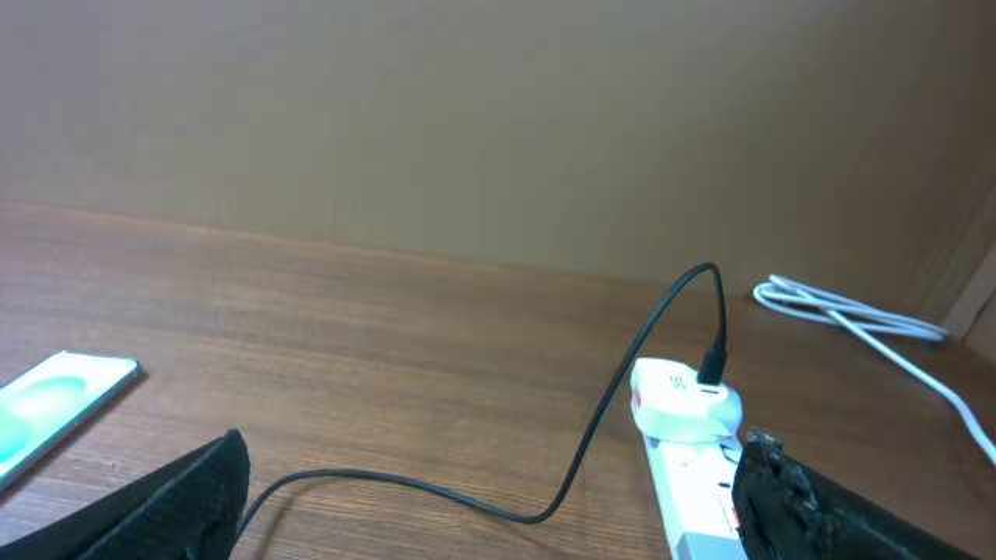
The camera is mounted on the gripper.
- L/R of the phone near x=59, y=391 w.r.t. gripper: left
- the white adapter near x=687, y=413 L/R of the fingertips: right
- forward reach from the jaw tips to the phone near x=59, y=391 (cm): 20.6
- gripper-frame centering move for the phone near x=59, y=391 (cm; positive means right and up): (-29.9, -14.1)
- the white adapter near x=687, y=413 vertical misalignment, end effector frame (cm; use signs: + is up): -14.7
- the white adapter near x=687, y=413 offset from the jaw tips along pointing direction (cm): 19.4
